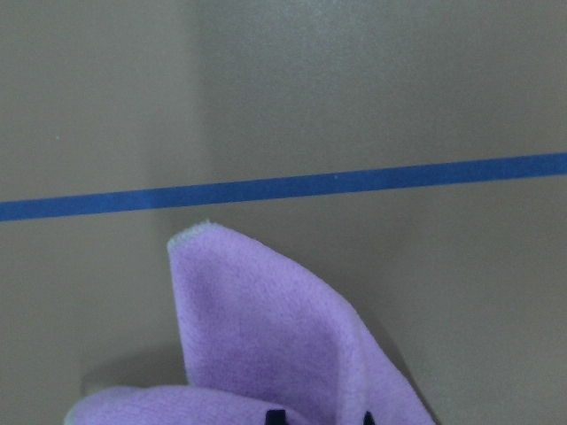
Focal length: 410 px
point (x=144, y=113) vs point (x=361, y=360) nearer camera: Point (x=361, y=360)
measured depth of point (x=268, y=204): 20.3 cm
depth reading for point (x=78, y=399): 22.1 cm
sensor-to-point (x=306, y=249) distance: 20.2 cm
